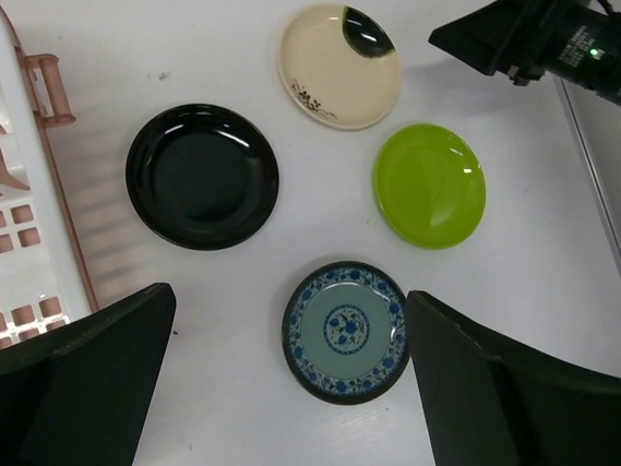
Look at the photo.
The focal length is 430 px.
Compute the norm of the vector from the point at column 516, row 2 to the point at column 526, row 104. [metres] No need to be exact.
approximately 0.25m
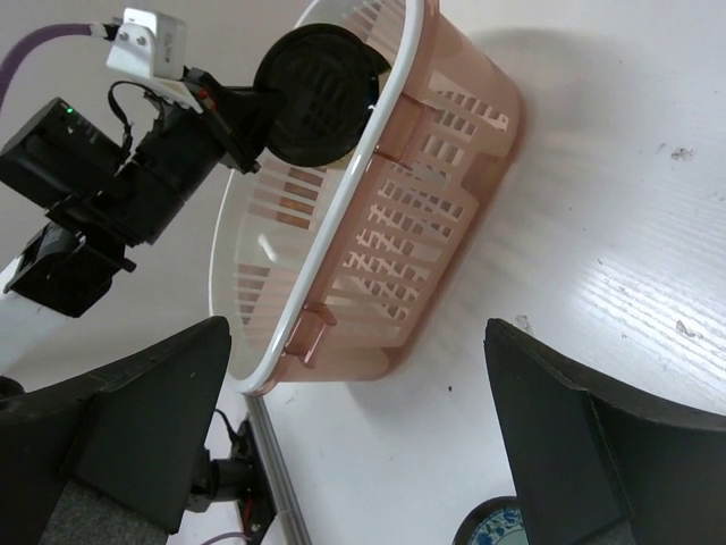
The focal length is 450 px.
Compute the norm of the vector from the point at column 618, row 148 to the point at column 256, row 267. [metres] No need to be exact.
approximately 0.44m
